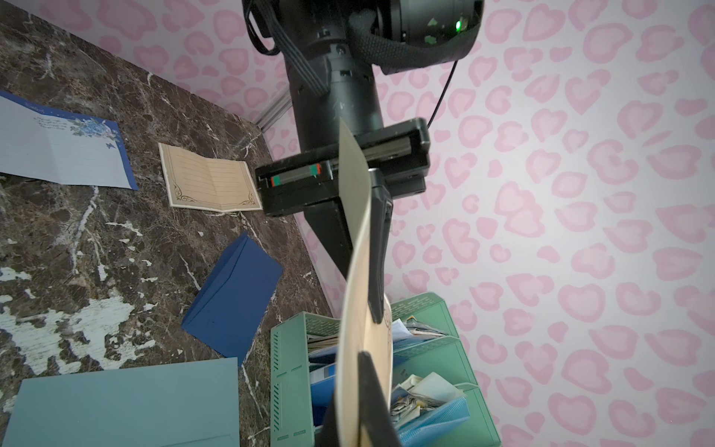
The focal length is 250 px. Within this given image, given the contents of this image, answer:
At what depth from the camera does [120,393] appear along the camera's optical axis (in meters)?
0.284

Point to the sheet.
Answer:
(362, 309)

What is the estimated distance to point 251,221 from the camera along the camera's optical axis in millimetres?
582

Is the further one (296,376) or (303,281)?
(303,281)

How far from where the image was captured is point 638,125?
0.464m

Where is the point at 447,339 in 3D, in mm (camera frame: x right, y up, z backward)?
(183, -211, -492)

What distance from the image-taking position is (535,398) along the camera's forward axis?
20.04 inches

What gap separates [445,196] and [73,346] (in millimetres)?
645

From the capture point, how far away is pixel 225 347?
0.400 metres

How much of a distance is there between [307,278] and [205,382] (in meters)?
0.320

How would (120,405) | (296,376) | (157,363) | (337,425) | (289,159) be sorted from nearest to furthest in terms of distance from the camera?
(337,425), (289,159), (120,405), (157,363), (296,376)

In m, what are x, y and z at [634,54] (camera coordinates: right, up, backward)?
(0.527, 0.299, -0.470)

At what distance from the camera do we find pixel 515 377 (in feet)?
1.722

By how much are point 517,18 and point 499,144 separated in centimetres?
26.0

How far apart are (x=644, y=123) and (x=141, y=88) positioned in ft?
3.179

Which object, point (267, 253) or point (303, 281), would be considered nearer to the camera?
point (267, 253)

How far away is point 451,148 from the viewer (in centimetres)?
59.6

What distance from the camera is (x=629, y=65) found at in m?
0.472
